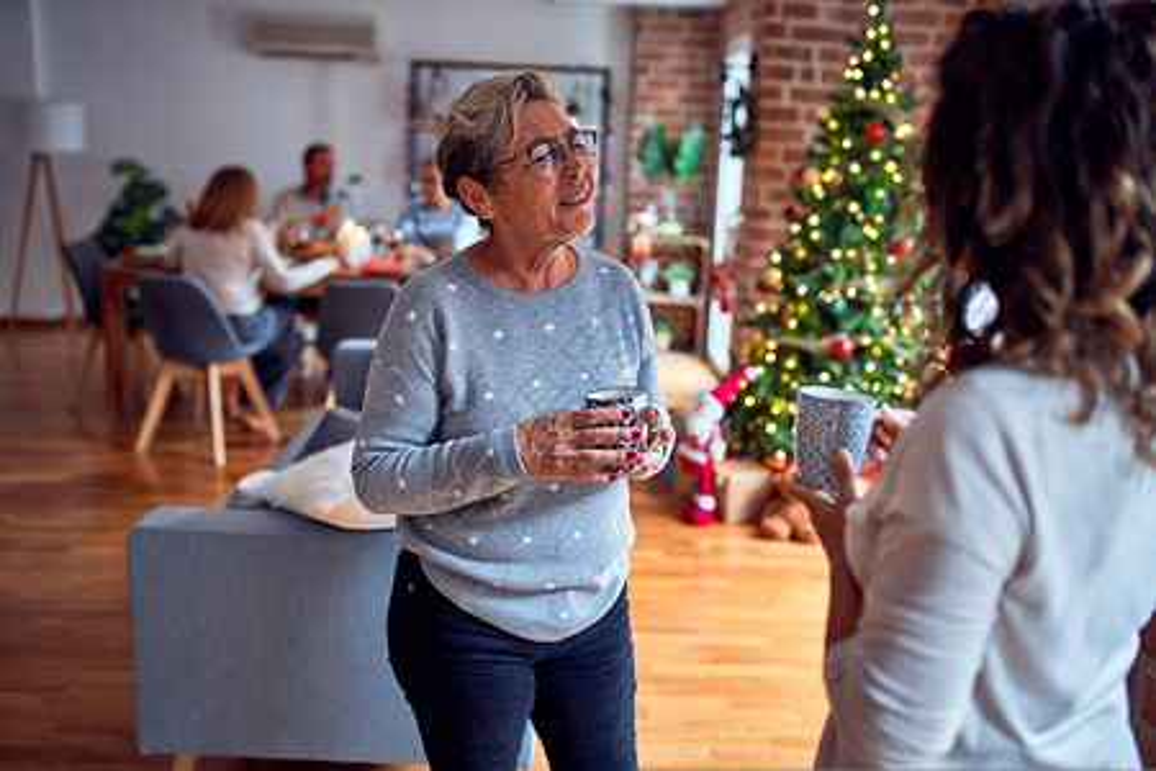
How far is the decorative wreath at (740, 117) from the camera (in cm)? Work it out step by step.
Edges: (743, 85), (739, 157)
True size ≈ 33.1 cm
Size in pixels = √((743 − 739)² + (157 − 85)²) = 72 px
Focal length ≈ 1060 px
Distance = focal length × true size / size in pixels = 1060 × 33.1 / 72 = 487.3 cm
